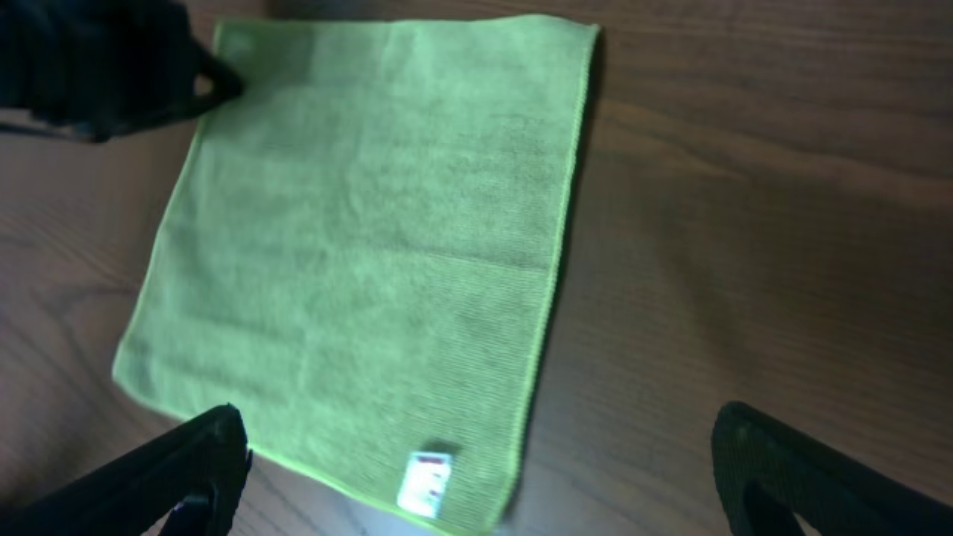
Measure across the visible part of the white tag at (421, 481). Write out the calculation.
Real size ≈ 2.3 cm
Endpoints: (405, 476), (444, 488)
Apparent size = √((444 − 405)² + (488 − 476)²) = 41 px
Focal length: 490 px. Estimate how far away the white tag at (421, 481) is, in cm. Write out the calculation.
Distance = focal length × real size / apparent size = 490 × 2.3 / 41 = 27.5 cm
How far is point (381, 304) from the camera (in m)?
0.29
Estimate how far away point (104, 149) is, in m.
0.42
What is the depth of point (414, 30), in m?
0.34
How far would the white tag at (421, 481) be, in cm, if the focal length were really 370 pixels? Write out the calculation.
Distance = focal length × real size / apparent size = 370 × 2.3 / 41 = 20.8 cm
